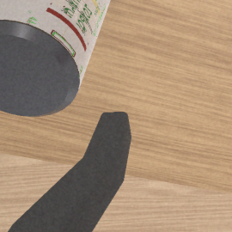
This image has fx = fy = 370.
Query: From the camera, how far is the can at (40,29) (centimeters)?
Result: Approximately 16.7 cm
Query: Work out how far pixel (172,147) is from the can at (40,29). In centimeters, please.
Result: Approximately 25.1 cm
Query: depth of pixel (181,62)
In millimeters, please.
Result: Approximately 319 mm
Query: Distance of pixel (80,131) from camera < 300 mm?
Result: Nope
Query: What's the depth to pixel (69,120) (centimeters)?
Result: Approximately 38.3 cm
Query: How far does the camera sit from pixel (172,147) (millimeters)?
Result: Approximately 391 mm
